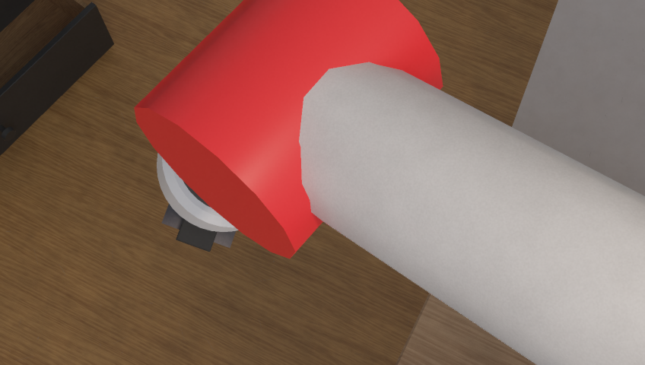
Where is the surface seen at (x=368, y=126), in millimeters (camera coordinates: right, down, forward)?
(16, -19, 308)

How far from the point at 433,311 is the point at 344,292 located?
2.759ft

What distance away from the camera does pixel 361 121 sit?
31.0 cm

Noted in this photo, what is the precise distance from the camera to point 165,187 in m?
0.49

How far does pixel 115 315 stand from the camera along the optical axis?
1617 millimetres

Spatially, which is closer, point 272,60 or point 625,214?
point 625,214

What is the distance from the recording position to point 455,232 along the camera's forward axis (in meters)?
0.28

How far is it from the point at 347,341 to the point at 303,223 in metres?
1.28

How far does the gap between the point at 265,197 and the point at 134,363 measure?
1340 millimetres

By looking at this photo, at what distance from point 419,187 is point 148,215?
56.66 inches

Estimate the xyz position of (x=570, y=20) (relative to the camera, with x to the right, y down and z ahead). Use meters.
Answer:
(0.262, -0.171, 0.967)

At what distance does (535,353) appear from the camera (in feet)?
0.92

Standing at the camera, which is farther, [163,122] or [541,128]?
[541,128]

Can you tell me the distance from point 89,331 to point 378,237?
1391 mm

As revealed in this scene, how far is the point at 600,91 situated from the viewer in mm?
1055

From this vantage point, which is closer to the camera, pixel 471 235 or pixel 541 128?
pixel 471 235

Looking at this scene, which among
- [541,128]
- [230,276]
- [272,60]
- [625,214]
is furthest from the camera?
[230,276]

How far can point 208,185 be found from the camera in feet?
1.17

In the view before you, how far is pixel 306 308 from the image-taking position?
1.61 meters

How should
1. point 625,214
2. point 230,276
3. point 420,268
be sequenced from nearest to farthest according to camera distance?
1. point 625,214
2. point 420,268
3. point 230,276

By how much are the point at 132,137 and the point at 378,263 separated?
531 millimetres

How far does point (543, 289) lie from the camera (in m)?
0.27

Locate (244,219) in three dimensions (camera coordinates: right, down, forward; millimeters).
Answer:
(-31, 15, 360)
